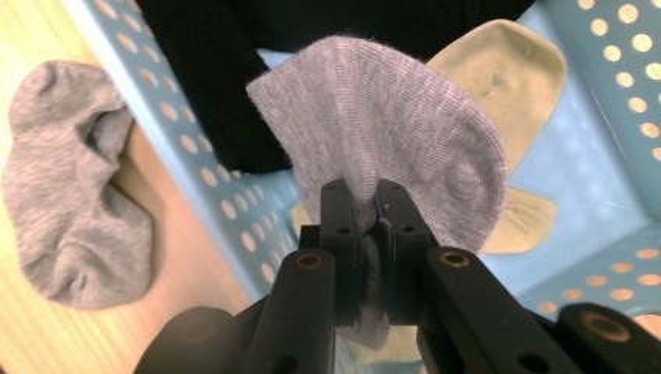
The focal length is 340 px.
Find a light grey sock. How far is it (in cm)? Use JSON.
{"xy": [81, 228], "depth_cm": 20.4}
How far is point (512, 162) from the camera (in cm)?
19.1
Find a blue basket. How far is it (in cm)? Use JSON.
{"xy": [591, 164], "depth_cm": 19.5}
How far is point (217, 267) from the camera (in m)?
0.21
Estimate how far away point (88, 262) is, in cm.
19.6
